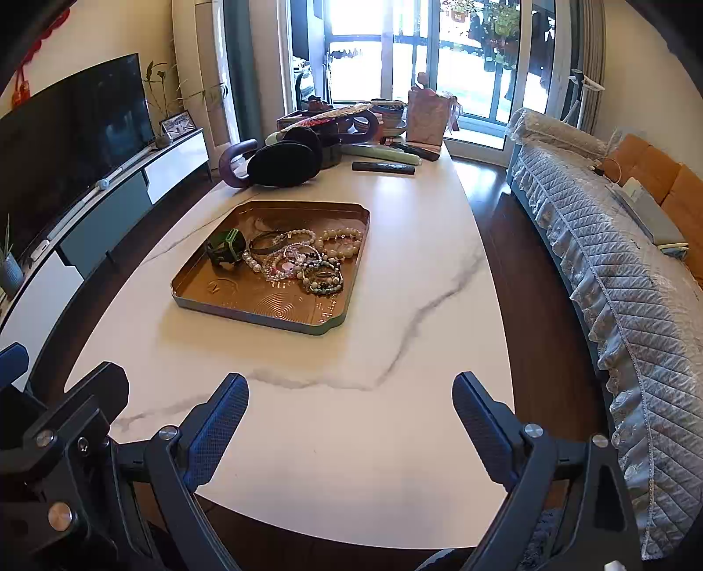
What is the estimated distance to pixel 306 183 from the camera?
1.795 ft

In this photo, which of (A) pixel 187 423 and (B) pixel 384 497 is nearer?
(A) pixel 187 423

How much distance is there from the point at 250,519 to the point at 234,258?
327 mm

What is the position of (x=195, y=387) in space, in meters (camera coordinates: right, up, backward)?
(-0.166, -0.096, -0.246)

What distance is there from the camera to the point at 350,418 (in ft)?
0.760

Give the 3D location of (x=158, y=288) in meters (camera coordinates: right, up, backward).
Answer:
(-0.300, 0.016, -0.346)

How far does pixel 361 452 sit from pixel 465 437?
98 millimetres

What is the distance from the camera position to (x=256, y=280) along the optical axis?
13.75 inches

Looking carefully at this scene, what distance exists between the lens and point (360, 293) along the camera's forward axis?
332 mm

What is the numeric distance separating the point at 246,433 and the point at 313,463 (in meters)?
0.069

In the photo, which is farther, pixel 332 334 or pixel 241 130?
pixel 241 130

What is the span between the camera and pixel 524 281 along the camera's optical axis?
90.9cm

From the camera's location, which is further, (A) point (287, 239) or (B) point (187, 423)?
(A) point (287, 239)

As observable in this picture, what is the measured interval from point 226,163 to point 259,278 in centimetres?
32.0

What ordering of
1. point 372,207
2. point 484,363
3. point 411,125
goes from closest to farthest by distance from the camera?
point 484,363, point 372,207, point 411,125

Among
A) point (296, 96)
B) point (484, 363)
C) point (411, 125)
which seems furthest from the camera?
point (296, 96)

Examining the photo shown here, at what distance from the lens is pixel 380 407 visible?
0.238 metres

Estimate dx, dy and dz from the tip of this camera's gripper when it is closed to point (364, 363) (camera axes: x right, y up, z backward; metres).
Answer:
(0.013, -0.030, -0.140)

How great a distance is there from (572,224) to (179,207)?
202.6 cm

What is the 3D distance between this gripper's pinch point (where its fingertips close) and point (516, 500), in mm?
96

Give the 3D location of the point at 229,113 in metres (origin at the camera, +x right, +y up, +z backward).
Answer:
(-0.846, 1.302, -1.431)

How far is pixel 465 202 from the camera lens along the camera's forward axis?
1.621 feet

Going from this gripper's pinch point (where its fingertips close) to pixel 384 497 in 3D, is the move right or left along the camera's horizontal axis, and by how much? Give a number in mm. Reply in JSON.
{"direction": "right", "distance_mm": 28}

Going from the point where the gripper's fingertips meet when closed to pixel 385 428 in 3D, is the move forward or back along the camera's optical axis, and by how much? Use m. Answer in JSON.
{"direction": "forward", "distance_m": 0.095}

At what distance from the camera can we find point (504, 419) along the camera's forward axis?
73mm

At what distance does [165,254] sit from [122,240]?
117.1cm

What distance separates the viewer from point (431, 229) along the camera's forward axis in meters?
0.425
